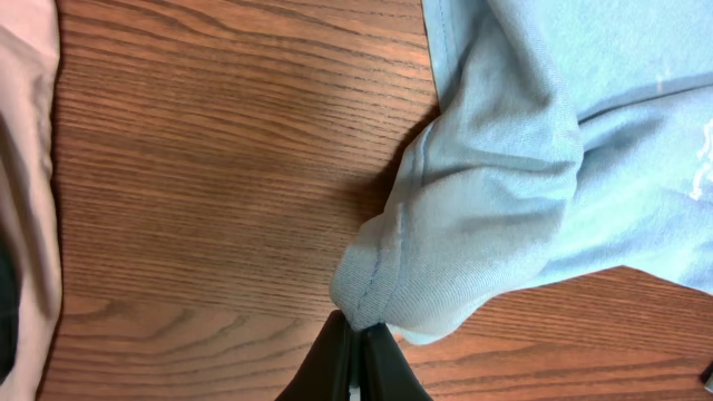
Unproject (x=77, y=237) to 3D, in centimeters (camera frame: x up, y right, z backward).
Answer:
(-1.9, -14.7, -18.7)

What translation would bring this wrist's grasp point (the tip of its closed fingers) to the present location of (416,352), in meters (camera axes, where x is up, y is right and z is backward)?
(-0.059, 0.036, -0.126)

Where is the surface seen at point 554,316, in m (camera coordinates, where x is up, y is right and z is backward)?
(-0.072, 0.123, -0.225)

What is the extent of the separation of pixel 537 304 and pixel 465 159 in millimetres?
108

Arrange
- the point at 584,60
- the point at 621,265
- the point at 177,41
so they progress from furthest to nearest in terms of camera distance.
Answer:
1. the point at 621,265
2. the point at 584,60
3. the point at 177,41

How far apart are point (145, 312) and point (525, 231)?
0.679 ft

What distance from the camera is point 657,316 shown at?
9.14 inches

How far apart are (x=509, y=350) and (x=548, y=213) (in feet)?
0.32

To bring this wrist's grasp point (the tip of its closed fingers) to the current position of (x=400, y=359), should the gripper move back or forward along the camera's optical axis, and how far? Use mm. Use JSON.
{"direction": "back", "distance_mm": 28}

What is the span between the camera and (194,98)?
7.01 inches

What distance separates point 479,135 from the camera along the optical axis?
0.598ft

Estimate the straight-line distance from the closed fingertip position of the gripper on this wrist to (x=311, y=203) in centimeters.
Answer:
10.8

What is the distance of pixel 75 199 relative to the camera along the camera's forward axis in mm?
183

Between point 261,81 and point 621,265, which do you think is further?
point 621,265

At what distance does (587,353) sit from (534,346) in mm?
39

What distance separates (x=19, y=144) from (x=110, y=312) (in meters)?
0.10

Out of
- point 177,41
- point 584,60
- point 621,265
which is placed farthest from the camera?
point 621,265

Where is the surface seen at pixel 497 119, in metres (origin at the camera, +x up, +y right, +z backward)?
(0.041, 0.070, -0.181)

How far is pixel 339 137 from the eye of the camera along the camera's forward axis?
18.9 cm

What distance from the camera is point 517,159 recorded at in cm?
18.6

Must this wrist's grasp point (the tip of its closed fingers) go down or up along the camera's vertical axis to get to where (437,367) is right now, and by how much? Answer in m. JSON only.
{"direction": "down", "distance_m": 0.070}

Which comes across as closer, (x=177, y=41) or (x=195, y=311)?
(x=177, y=41)

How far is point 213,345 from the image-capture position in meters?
0.21

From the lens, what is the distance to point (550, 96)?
0.585 ft

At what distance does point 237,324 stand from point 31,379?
0.354 ft

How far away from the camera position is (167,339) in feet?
0.67

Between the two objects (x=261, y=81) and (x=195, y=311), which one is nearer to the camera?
(x=261, y=81)
